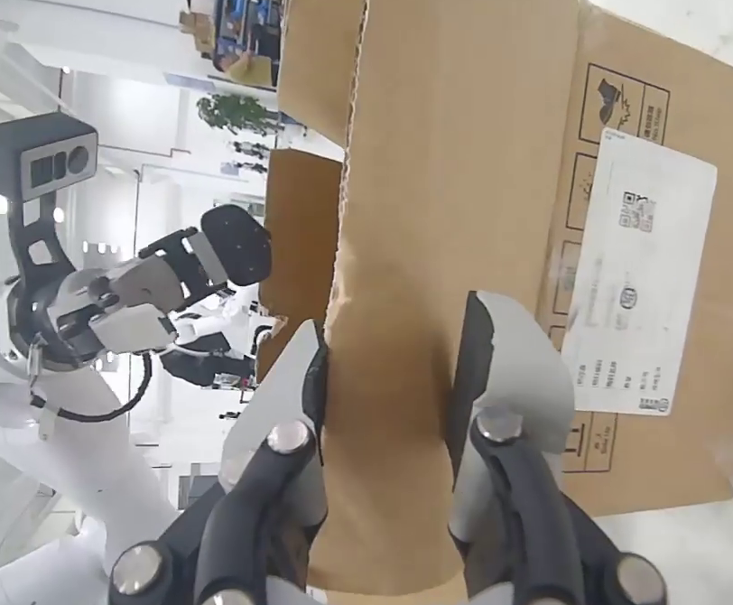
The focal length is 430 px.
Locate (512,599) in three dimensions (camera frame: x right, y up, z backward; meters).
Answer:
(0.021, -0.042, -0.057)

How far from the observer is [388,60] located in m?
0.113

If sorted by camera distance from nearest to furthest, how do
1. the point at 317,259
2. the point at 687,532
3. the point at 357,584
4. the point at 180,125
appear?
the point at 357,584, the point at 687,532, the point at 317,259, the point at 180,125

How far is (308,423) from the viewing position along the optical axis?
8.8 centimetres

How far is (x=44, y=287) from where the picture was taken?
290mm

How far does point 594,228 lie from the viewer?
0.601 ft

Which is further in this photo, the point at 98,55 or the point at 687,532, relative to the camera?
the point at 98,55

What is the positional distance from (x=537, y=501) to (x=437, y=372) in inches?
2.21

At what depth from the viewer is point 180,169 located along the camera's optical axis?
22.454ft

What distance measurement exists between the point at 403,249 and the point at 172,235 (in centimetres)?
24.0

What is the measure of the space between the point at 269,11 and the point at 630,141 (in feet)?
18.114

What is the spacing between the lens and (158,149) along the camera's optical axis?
6741 millimetres

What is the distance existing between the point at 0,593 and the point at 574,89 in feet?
2.203

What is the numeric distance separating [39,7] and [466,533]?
255.52 inches

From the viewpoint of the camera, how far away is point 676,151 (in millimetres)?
188

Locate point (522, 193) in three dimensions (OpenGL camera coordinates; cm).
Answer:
(5.4, 3.9, -15.1)

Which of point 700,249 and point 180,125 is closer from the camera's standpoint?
point 700,249

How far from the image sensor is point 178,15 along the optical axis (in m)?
4.953

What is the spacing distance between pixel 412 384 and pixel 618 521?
29.4 centimetres

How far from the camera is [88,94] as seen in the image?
638.0cm

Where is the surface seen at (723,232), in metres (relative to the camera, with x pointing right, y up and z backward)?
(0.179, 0.037, -0.199)

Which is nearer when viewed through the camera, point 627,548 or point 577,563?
point 577,563

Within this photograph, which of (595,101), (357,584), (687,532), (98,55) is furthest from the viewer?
(98,55)
